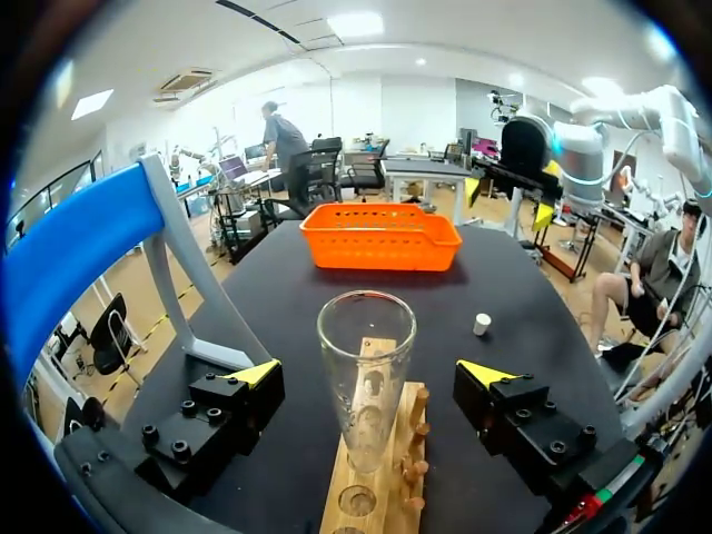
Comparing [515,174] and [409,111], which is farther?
[409,111]

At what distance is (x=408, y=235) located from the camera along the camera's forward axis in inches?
15.29

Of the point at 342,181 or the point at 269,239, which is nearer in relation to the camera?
the point at 269,239

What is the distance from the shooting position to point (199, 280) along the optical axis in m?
0.178

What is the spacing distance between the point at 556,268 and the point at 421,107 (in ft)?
13.430

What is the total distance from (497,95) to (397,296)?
2405 millimetres

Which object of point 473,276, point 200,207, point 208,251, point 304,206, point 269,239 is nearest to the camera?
point 473,276

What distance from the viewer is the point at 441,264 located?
42.7 centimetres

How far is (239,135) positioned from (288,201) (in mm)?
5006

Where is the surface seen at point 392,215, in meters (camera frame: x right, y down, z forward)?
(0.056, -0.143, 0.521)

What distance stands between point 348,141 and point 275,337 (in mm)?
5097

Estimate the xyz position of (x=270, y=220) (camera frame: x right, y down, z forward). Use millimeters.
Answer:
(-1108, -663, 2502)

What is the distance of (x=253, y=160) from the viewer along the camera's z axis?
15.140ft

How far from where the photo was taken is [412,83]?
3576 millimetres

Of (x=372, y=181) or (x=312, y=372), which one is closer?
(x=312, y=372)

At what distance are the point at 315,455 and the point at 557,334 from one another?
38.7 cm

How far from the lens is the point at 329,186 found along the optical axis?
1.792 metres

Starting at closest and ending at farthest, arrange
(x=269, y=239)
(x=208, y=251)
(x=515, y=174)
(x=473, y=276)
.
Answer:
(x=515, y=174) < (x=473, y=276) < (x=269, y=239) < (x=208, y=251)

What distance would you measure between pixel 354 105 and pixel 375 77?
0.797m

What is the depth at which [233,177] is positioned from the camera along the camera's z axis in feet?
5.470

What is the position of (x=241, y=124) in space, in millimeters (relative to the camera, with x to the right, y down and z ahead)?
(-3073, -3792, 4267)

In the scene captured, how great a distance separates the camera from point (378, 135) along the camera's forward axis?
430.3 cm

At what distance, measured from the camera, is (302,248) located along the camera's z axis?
1.746 ft
